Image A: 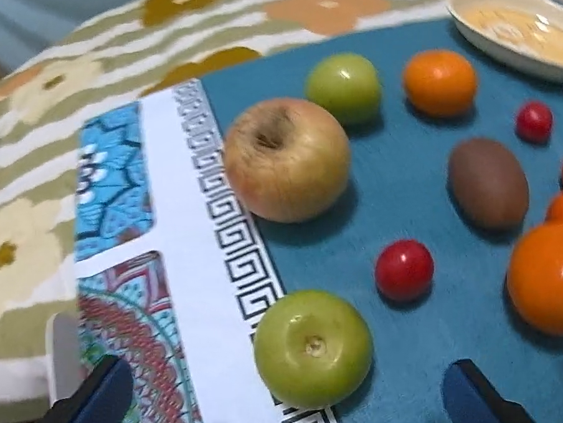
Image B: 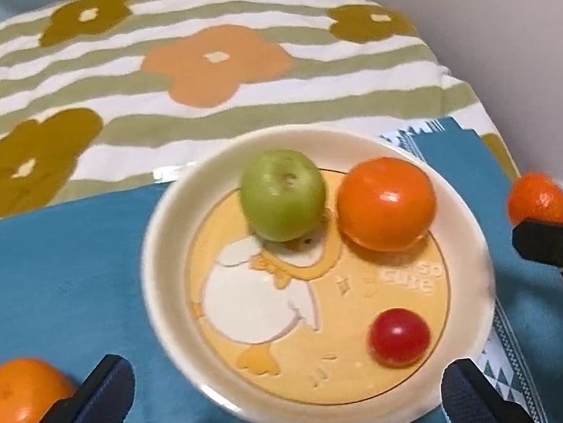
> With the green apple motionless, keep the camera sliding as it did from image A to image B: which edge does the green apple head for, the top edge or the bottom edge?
the top edge
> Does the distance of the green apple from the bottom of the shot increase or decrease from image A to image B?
increase
